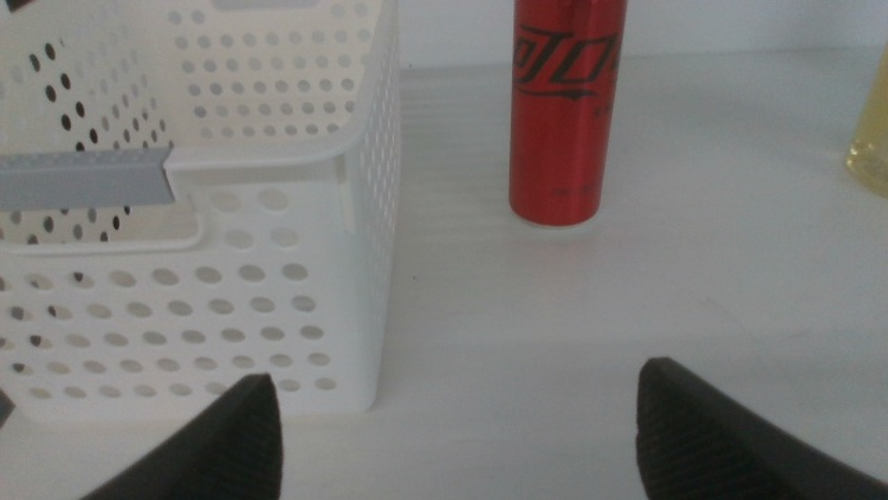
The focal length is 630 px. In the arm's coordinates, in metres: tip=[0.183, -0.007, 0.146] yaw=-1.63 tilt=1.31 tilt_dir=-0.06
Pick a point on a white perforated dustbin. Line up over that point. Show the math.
White perforated dustbin: at (278, 278)
Spot straight below the gripper: below the image
Offset right in the image ≈ -0.062 m
Offset up in the image ≈ 0.094 m
Image right, in the arm's axes = (cos(yaw), sin(yaw)) = (cos(-1.63), sin(-1.63)) = (-0.059, -0.998)
Image up, in the arm's axes = (-sin(yaw), cos(yaw)) = (0.998, -0.059)
Move = offset right · image right + offset up · image up = -0.062 · (-0.059, -0.998) + 0.094 · (0.998, -0.059) = (0.097, 0.056) m
Target = tip + move = (0.183, -0.007) + (0.097, 0.056) = (0.280, 0.049) m
Distance to move = √(0.097² + 0.056²) = 0.112 m
Lined up before moving (within 0.02 m)? 0.112 ≥ 0.02, so no
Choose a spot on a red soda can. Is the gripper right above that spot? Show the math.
Red soda can: at (566, 111)
Spot straight below the gripper: below the image
Offset right in the image ≈ 0.061 m
Offset up in the image ≈ 0.222 m
Image right, in the arm's axes = (cos(yaw), sin(yaw)) = (cos(-1.63), sin(-1.63)) = (-0.059, -0.998)
Image up, in the arm's axes = (-sin(yaw), cos(yaw)) = (0.998, -0.059)
Move = offset right · image right + offset up · image up = 0.061 · (-0.059, -0.998) + 0.222 · (0.998, -0.059) = (0.218, -0.074) m
Target = tip + move = (0.183, -0.007) + (0.218, -0.074) = (0.401, -0.081) m
Distance to move = √(0.218² + (-0.074)²) = 0.230 m
Lined up (within 0.02 m)? 0.230 ≥ 0.02, so no
